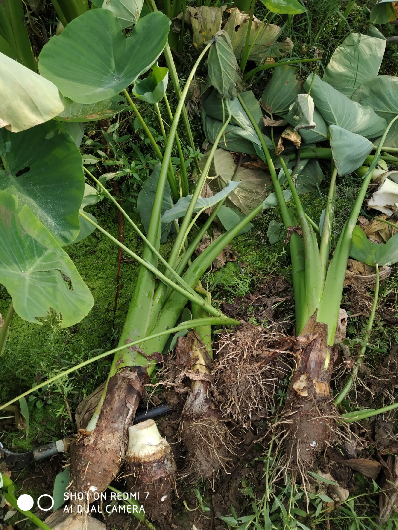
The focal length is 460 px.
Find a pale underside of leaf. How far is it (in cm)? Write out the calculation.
Position in the image: (344, 110)
Edge pixels: (304, 84), (380, 133)
Size in the image = sqrt((380 - 304)**2 + (133 - 84)**2) = 90 px
Physical size ~ 19.5 cm
Depth = focal length * physical size / size in the image = 460 * 19.5 / 90 = 99.7 cm
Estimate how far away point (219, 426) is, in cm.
82.7
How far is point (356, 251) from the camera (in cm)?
90.1
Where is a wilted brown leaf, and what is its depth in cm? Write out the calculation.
Position in the image: (262, 38)
Edge pixels: (226, 21), (285, 53)
Size in the image = sqrt((285 - 226)**2 + (53 - 21)**2) = 67 px
Physical size ~ 15.2 cm
Depth = focal length * physical size / size in the image = 460 * 15.2 / 67 = 104.4 cm
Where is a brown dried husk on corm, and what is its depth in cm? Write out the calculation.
Position in the image: (310, 398)
Edge pixels: (303, 476), (314, 316)
Size in the image = sqrt((314 - 303)**2 + (476 - 316)**2) = 160 px
Physical size ~ 28.4 cm
Depth = focal length * physical size / size in the image = 460 * 28.4 / 160 = 81.7 cm
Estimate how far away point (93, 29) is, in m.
0.75
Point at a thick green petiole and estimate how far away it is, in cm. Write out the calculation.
Position in the image: (295, 238)
Edge pixels: (240, 96), (305, 323)
Size in the image = sqrt((305 - 240)**2 + (323 - 96)**2) = 236 px
Physical size ~ 47.0 cm
Depth = focal length * physical size / size in the image = 460 * 47.0 / 236 = 91.6 cm
